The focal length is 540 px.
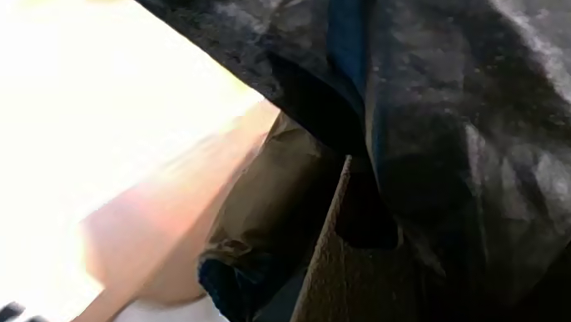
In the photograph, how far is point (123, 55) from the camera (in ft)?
1.306

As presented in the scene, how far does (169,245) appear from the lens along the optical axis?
3.006 ft

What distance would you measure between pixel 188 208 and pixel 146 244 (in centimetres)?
8.2

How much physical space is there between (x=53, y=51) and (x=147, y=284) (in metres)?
0.629

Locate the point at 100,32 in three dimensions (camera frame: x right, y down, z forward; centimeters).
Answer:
(-12.3, -8.7, 38.2)

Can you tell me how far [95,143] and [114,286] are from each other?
1.803 feet

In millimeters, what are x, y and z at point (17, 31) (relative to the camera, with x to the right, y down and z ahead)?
(-164, -82, 360)

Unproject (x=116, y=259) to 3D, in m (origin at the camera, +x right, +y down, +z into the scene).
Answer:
(-0.249, 0.145, 0.883)

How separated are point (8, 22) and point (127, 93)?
0.287 ft

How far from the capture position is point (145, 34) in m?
0.398

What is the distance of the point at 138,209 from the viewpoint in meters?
0.854

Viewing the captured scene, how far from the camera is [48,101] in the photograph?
1.289ft

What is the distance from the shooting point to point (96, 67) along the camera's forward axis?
0.395 meters

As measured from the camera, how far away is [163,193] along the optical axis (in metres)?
0.858

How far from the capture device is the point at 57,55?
0.379 meters

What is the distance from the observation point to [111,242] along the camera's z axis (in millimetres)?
862
